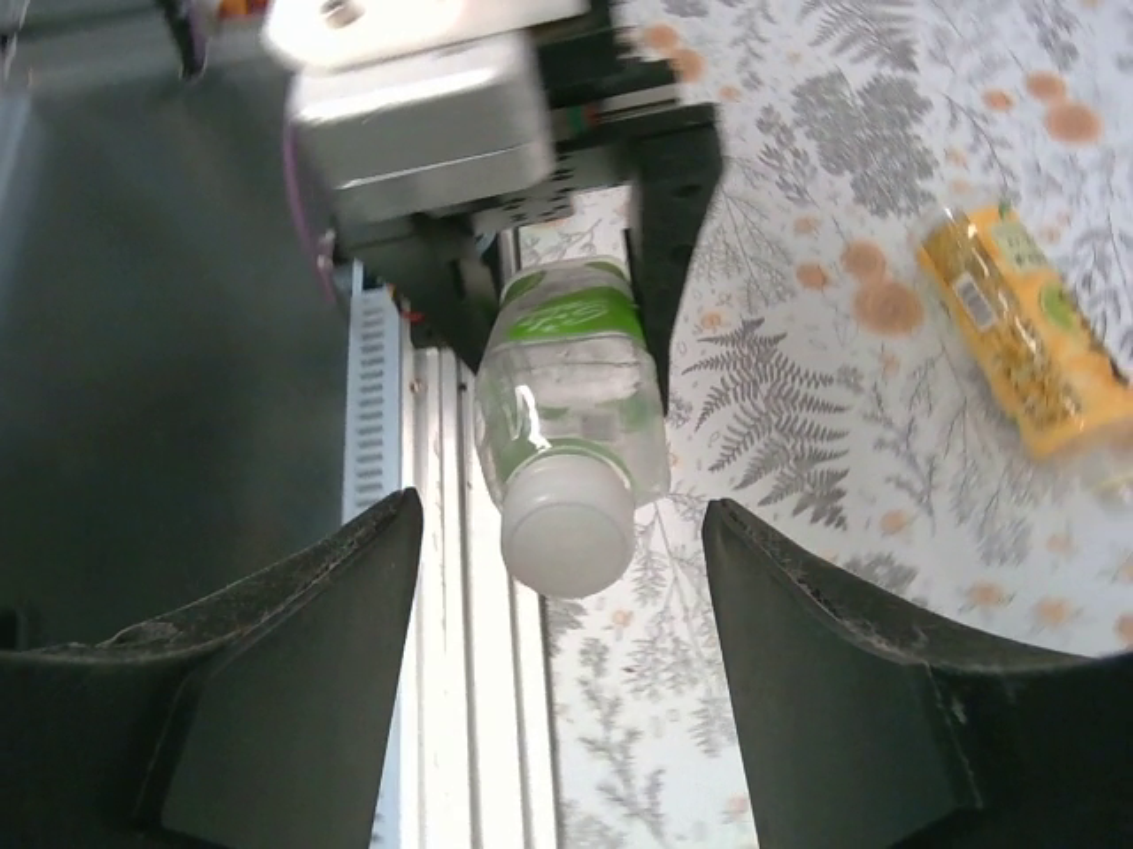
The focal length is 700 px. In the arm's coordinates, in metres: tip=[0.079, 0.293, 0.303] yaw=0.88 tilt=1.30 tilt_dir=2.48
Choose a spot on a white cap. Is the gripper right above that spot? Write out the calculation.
White cap: at (567, 524)
Spot straight below the gripper: (566, 522)
Gap right in the picture ~ 0.000 m
Gap up in the picture ~ 0.000 m
Picture right, in the arm's axes = (cos(yaw), sin(yaw)) = (cos(0.88), sin(0.88)) = (0.637, 0.771)
Picture up, in the arm's axes = (-sin(yaw), cos(yaw)) = (-0.771, 0.637)
Move = gap right * picture right + gap up * picture up = 0.000 * (0.637, 0.771) + 0.000 * (-0.771, 0.637) = (0.000, 0.000) m
Goal = tip + move = (0.079, 0.293) + (0.000, 0.000) = (0.079, 0.293) m
Length of the move = sqrt(0.000**2 + 0.000**2) = 0.000 m
Lined up (within 0.02 m)? 0.000 < 0.02, so yes
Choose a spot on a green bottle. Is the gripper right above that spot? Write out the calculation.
Green bottle: at (567, 379)
Spot straight below the gripper: (566, 522)
Gap right in the picture ~ -0.003 m
Gap up in the picture ~ 0.046 m
Picture right, in the arm's axes = (cos(yaw), sin(yaw)) = (cos(0.88), sin(0.88)) = (0.637, 0.771)
Picture up, in the arm's axes = (-sin(yaw), cos(yaw)) = (-0.771, 0.637)
Move = gap right * picture right + gap up * picture up = -0.003 * (0.637, 0.771) + 0.046 * (-0.771, 0.637) = (-0.037, 0.027) m
Goal = tip + move = (0.079, 0.293) + (-0.037, 0.027) = (0.042, 0.320) m
Length of the move = sqrt((-0.037)**2 + 0.027**2) = 0.046 m
Lined up (within 0.02 m)? 0.046 >= 0.02, so no
